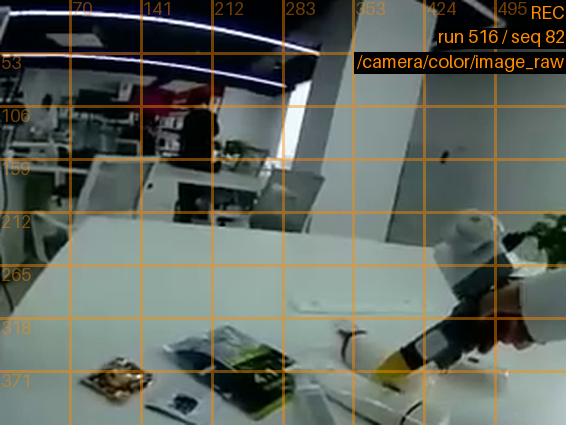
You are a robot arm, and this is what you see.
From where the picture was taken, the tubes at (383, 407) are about 0.33 m away.
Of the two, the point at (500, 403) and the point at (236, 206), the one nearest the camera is the point at (500, 403).
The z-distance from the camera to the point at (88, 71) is 5.17 m.
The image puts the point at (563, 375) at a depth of 0.45 m.
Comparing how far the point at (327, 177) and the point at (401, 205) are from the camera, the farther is the point at (401, 205).
